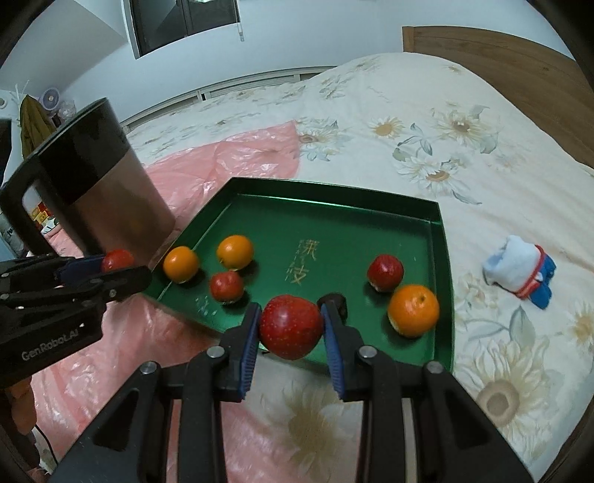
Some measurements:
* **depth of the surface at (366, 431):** 4.1 centimetres
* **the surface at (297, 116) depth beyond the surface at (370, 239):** 35.2 centimetres
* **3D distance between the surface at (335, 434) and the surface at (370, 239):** 20.4 centimetres
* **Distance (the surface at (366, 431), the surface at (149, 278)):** 15.0 centimetres
